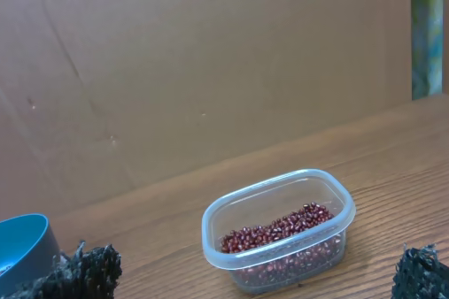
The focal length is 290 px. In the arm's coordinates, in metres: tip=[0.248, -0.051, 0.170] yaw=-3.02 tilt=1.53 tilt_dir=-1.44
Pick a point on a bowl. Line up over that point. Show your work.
Bowl: at (267, 266)
Going straight down, the gripper lands: below the image
Gap right in the image: about -0.029 m
Gap up in the image: about 0.129 m
Image right, in the arm's axes = (cos(yaw), sin(yaw)) = (cos(-3.02), sin(-3.02)) = (-0.993, -0.121)
Image up, in the arm's axes = (-sin(yaw), cos(yaw)) = (0.121, -0.993)
Move = gap right * image right + gap up * image up = -0.029 * (-0.993, -0.121) + 0.129 * (0.121, -0.993) = (0.044, -0.125) m
Goal = tip + move = (0.248, -0.051) + (0.044, -0.125) = (0.292, -0.176) m
Distance to move = sqrt(0.044^2 + (-0.125)^2) = 0.133 m
Already lined up (within 0.02 m)? 0.133 >= 0.02, so no
